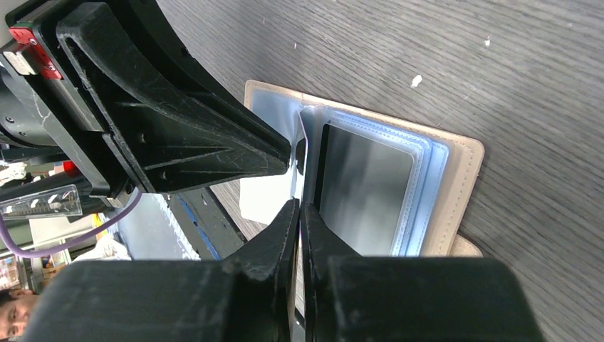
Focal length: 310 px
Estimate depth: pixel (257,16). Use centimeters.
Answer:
20.0 centimeters
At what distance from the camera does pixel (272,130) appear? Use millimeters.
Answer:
186 millimeters
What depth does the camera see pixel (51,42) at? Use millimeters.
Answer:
111 millimeters
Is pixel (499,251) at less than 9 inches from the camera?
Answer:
yep
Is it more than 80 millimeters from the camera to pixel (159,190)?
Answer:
yep
